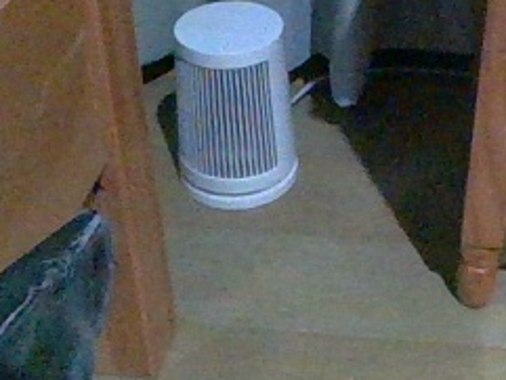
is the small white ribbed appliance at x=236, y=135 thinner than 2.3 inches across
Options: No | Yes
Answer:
No
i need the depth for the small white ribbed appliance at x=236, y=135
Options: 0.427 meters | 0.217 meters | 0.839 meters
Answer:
0.839 meters
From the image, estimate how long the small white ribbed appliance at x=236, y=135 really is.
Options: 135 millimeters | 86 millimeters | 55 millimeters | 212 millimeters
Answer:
212 millimeters
